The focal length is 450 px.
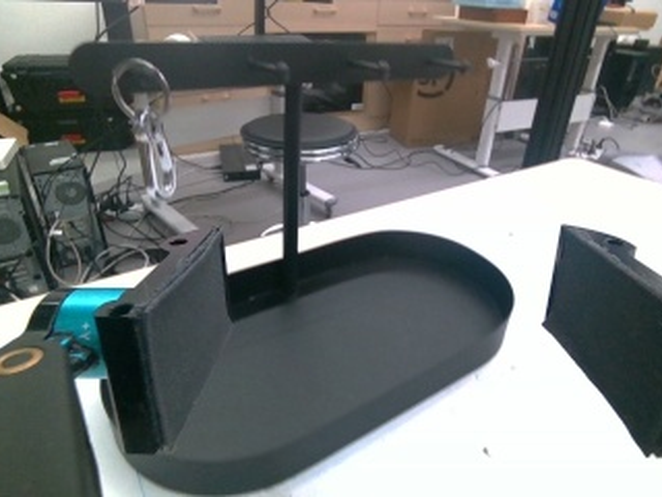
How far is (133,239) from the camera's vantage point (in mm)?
1667

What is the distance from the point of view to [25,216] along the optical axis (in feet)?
4.057

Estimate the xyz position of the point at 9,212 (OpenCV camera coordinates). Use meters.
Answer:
(-0.835, -0.094, 1.196)

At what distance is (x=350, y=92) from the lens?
2.918m

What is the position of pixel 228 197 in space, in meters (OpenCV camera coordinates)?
(-0.455, -0.226, 2.028)

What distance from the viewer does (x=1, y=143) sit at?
1421mm

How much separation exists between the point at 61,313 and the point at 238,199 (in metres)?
1.982

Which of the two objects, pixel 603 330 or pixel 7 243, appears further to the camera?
pixel 7 243

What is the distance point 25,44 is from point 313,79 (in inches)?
107.69

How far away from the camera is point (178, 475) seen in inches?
8.81

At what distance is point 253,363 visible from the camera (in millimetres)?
309

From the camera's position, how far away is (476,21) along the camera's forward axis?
6.982 ft

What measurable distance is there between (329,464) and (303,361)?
79 millimetres

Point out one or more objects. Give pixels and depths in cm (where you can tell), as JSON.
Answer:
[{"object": "keyring", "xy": [143, 125]}, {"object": "black rack", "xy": [263, 56], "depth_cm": 25.9}]

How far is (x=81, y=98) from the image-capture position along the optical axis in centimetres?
230.7

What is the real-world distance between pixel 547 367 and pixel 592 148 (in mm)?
2990

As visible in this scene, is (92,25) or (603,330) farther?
(92,25)
